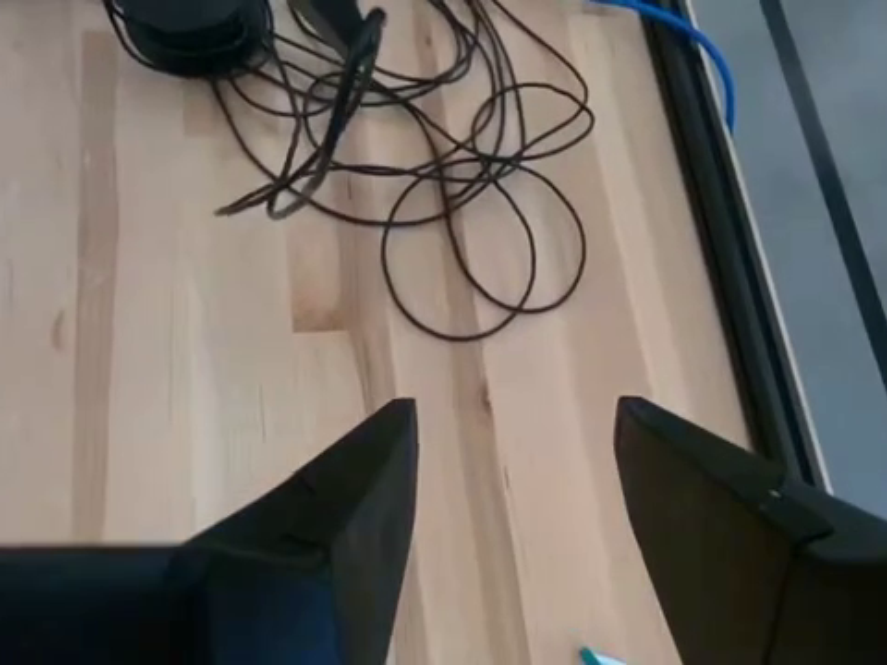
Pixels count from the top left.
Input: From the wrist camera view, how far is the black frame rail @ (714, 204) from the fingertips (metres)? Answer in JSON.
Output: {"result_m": 0.273}
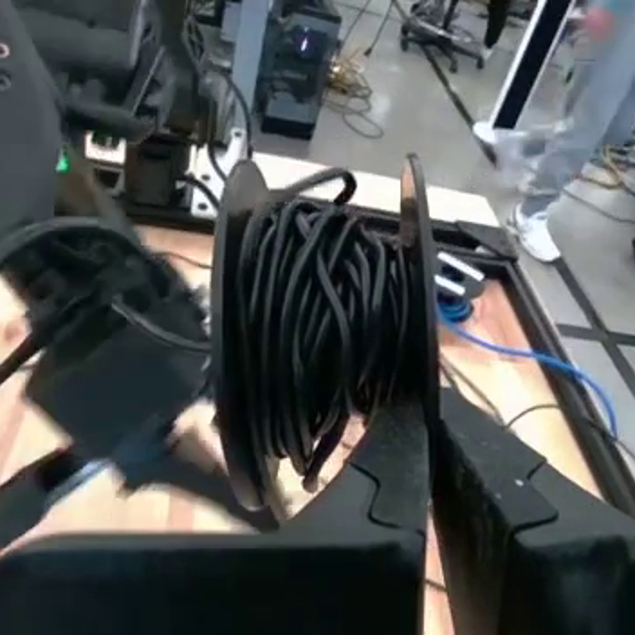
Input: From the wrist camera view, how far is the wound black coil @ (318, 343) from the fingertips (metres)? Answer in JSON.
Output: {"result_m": 0.025}
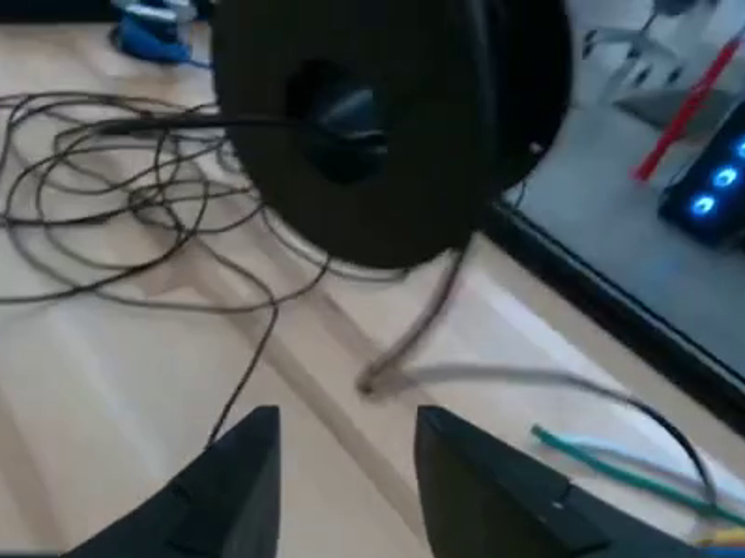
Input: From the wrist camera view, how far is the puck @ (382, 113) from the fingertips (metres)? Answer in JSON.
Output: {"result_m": 0.059}
